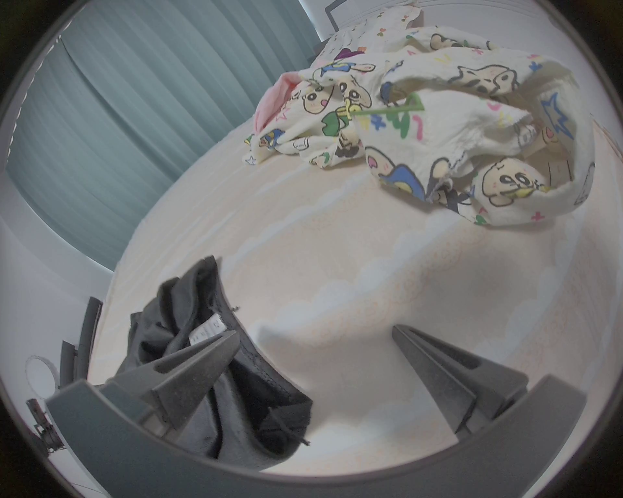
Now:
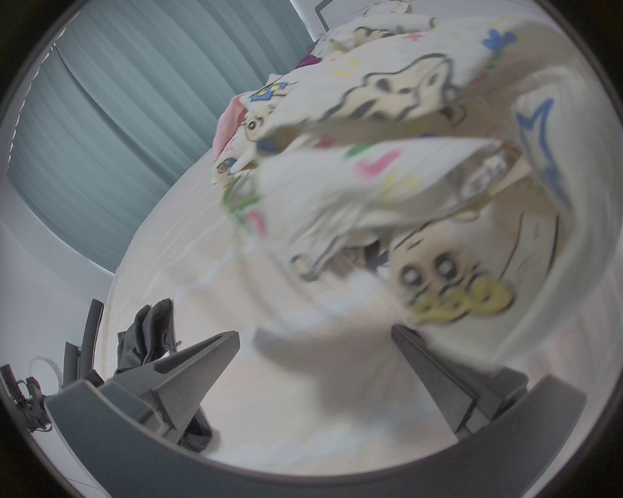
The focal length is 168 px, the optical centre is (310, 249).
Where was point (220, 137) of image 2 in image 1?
[265, 110]
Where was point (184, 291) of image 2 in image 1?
[227, 257]
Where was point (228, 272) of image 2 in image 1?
[298, 227]
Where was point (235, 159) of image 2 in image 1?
[282, 130]
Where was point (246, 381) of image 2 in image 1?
[357, 330]
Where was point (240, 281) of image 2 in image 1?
[321, 231]
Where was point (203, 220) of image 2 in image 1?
[240, 192]
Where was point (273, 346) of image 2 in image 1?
[386, 281]
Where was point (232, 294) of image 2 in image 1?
[312, 245]
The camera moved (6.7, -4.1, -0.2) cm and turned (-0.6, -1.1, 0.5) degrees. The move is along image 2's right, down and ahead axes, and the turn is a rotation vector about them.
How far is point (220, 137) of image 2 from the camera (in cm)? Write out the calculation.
In image 1: (265, 110)
Lens distortion: too large to triangulate
Depth by eye ≈ 20.0 cm
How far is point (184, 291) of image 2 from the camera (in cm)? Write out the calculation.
In image 1: (227, 257)
Lens distortion: too large to triangulate
Depth by eye ≈ 16.3 cm
